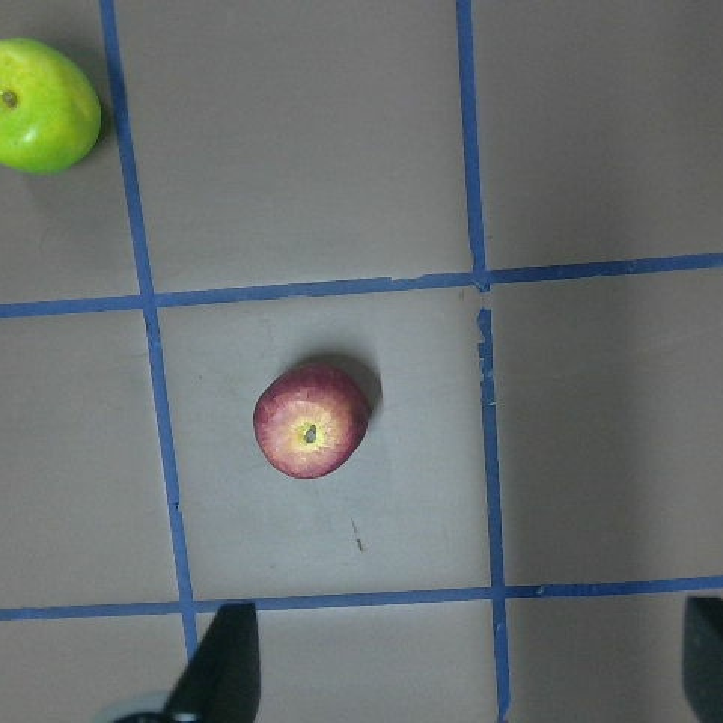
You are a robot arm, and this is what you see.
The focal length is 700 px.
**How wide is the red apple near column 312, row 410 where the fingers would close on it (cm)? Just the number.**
7.7

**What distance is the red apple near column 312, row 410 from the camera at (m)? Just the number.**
0.449

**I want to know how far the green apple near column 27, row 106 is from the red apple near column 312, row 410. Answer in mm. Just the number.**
256

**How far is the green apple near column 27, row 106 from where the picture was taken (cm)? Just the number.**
42.8

